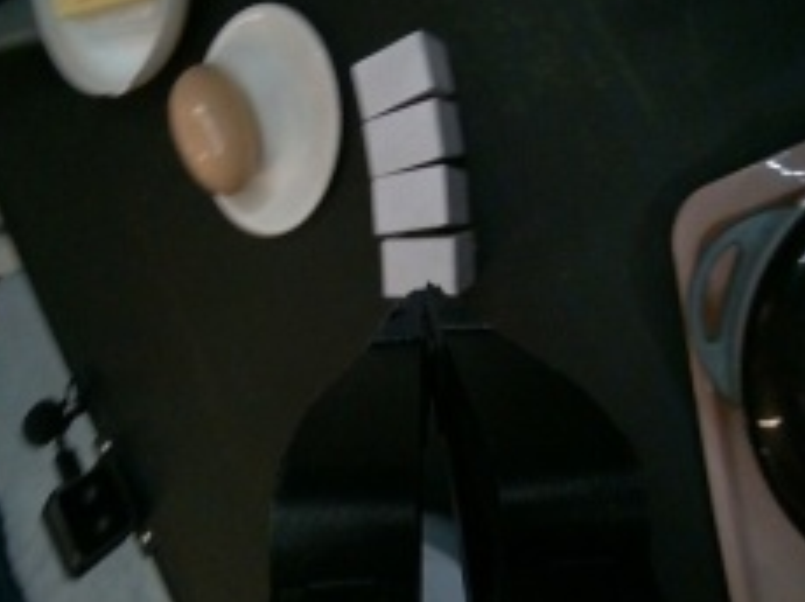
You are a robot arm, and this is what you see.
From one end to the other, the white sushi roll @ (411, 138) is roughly 5.0 centimeters.
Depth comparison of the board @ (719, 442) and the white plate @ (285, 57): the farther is the white plate.
